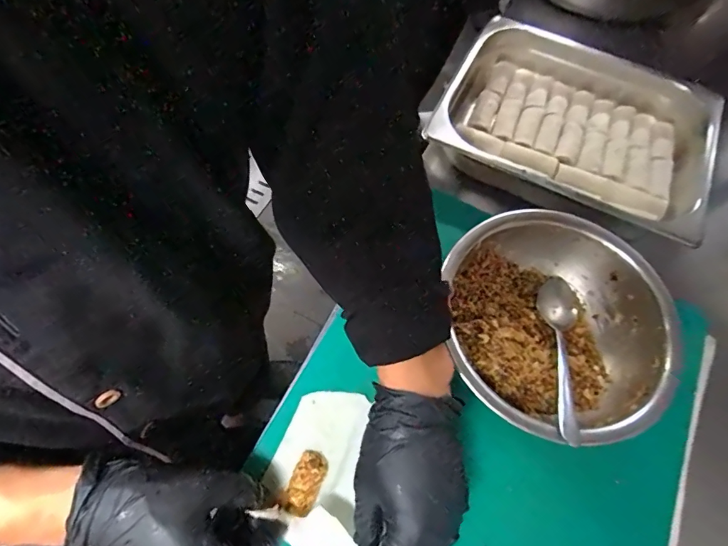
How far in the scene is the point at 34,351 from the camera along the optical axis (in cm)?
24.1

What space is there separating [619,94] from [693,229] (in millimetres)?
260

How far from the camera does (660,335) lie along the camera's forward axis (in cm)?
39.1

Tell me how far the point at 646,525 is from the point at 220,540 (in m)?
0.368

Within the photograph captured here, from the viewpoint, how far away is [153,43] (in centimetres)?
32.7

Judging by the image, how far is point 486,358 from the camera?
1.356 ft

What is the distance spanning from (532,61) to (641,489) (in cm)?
57.7

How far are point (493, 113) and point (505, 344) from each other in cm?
34.2

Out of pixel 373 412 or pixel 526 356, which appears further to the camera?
pixel 526 356

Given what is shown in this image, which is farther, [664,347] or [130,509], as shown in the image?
[664,347]

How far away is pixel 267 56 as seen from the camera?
0.332 meters

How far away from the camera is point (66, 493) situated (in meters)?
0.276

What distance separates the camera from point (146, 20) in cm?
31.9

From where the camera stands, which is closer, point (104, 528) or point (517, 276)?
point (104, 528)

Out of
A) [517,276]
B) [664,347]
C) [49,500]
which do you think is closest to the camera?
[49,500]

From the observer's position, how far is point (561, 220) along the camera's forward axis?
0.435m

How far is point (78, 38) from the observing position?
12.06 inches

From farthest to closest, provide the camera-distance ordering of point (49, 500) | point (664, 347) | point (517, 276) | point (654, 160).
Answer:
point (654, 160) > point (517, 276) > point (664, 347) > point (49, 500)

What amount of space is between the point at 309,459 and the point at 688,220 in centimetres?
45.9

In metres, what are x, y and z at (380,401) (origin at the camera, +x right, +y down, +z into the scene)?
(0.012, 0.091, 0.311)

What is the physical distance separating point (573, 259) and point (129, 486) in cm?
43.4

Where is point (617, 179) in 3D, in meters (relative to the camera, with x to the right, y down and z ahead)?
(0.314, -0.116, 0.545)

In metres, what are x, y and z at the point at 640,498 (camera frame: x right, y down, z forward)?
(0.255, 0.207, 0.405)
